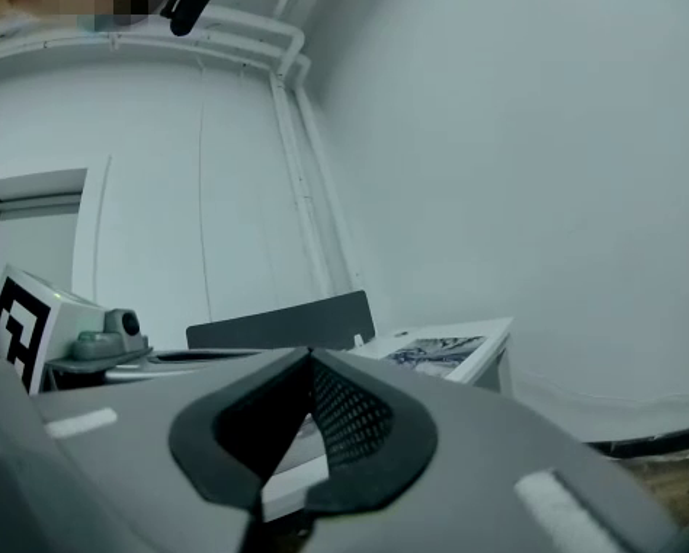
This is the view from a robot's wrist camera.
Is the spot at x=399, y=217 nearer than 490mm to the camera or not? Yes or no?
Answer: No.
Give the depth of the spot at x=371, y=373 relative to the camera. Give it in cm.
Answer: Approximately 8.5cm.
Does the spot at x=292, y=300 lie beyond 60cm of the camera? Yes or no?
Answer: Yes.
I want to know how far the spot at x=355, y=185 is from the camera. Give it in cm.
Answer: Approximately 135.0cm.
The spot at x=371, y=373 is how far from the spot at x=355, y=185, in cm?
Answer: Approximately 141.3cm.
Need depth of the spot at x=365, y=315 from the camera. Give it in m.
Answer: Approximately 1.094m.
